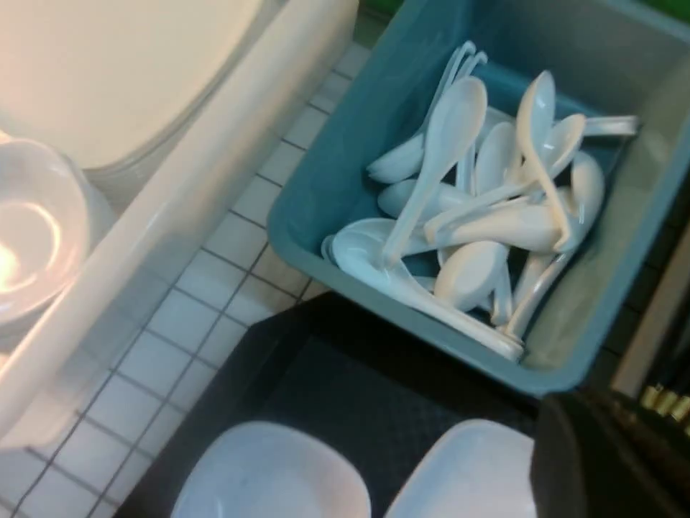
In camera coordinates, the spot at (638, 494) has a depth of 0.076 m.
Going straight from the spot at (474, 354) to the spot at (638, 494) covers 0.313 m.
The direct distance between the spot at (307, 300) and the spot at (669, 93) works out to 0.302 m.
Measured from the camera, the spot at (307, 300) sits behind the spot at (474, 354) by 0.088 m.
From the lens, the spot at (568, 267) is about 0.474 m away.
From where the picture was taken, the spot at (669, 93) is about 0.478 m away.
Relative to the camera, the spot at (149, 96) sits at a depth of 0.443 m.
